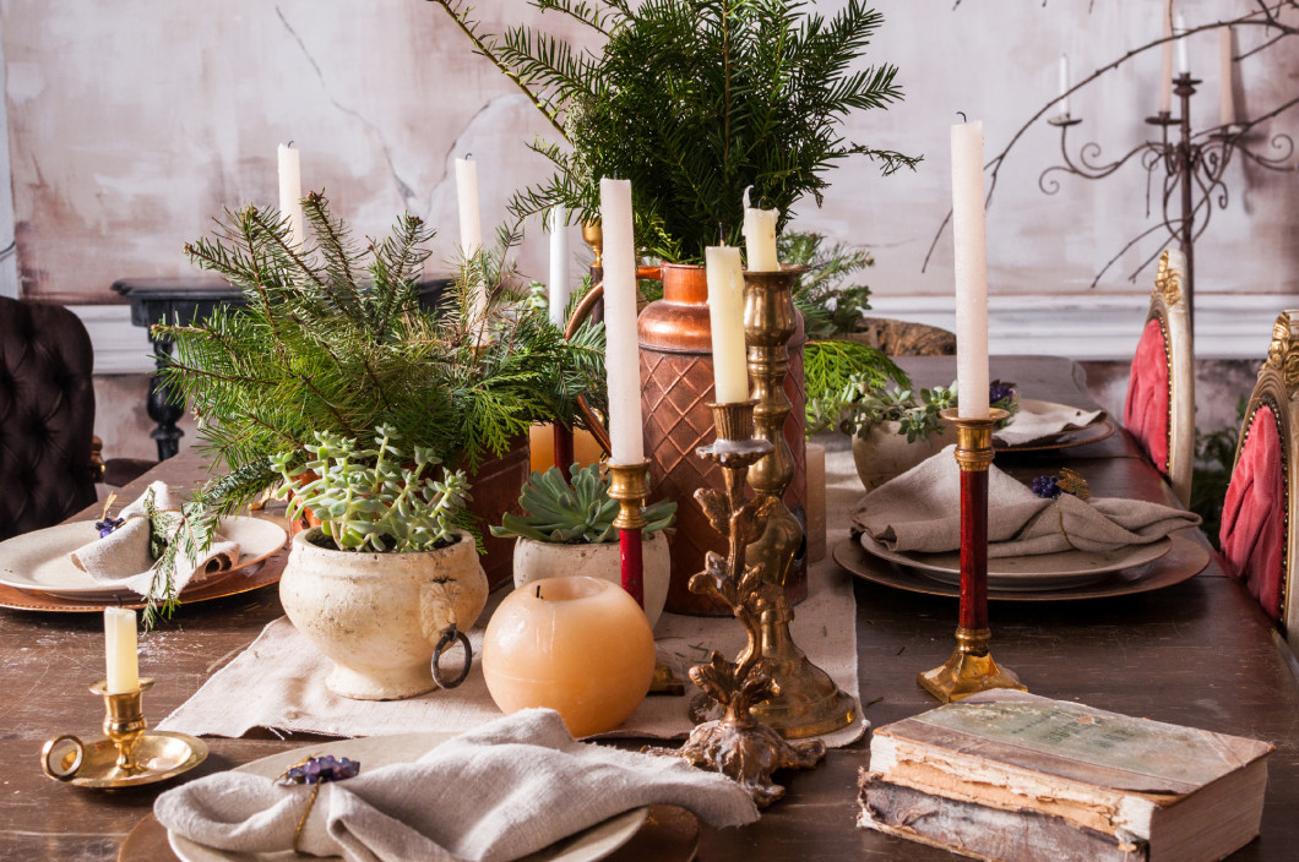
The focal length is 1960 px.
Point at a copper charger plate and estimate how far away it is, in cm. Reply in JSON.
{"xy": [1107, 587], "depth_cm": 171.4}
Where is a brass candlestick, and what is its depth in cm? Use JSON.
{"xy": [783, 529], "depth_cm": 142.8}
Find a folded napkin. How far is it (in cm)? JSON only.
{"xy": [1009, 514], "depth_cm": 177.4}
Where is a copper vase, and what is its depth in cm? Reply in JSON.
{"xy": [695, 427], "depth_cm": 168.1}
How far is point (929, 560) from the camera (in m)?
1.757
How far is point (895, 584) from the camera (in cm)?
172.3
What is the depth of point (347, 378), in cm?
157.2
